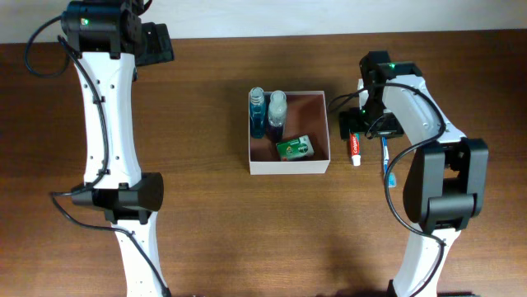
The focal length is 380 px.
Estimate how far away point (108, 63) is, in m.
0.47
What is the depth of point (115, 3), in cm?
47.3
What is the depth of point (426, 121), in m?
0.57
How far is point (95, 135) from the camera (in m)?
0.49
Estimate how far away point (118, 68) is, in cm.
47.7
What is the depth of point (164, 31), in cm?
68.0
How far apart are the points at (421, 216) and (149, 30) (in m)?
0.53
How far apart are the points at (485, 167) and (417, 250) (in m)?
0.17
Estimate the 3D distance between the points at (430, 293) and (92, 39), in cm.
66.1
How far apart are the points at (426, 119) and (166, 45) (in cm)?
45.6
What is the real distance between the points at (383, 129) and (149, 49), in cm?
51.5
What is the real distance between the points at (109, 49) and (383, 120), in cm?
55.7
